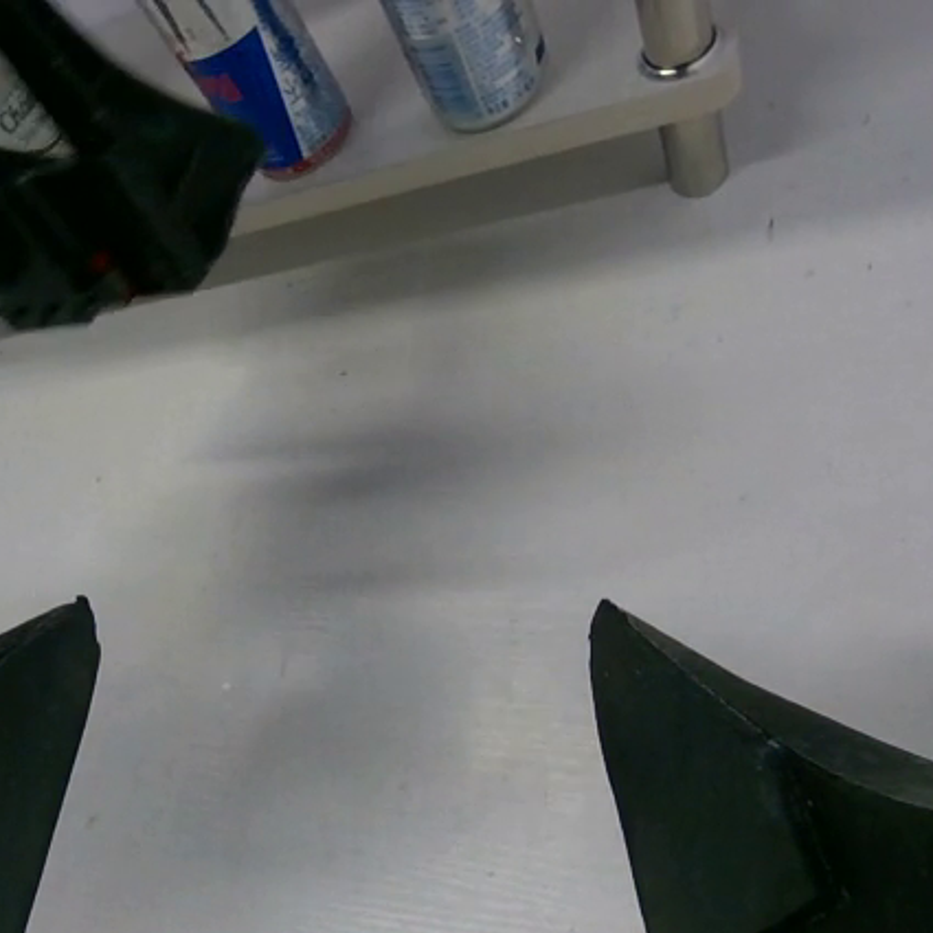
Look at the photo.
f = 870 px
Is the blue can at pixel column 251, row 55 to your left, gripper-wise? True or false?
Answer:
true
Which side of the fingers is the shelf post on, and how far over? Use centimeters. Reply in plain English.
Answer:
The side-to-side move that centers the gripper on the shelf post is 11.9 centimeters to the right.
Please tell me the depth of the blue can at pixel column 251, row 55 as seen from the camera. Use centimeters. Reply in plain English.
Answer:
The picture puts the blue can at pixel column 251, row 55 at a depth of 34.3 centimeters.
In gripper-forward terms, how far away is the shelf post from the tips? Use centimeters. Reply in plain English.
Answer:
Along where the gripper points, the separation between its tips and the shelf post is 25.2 centimeters.
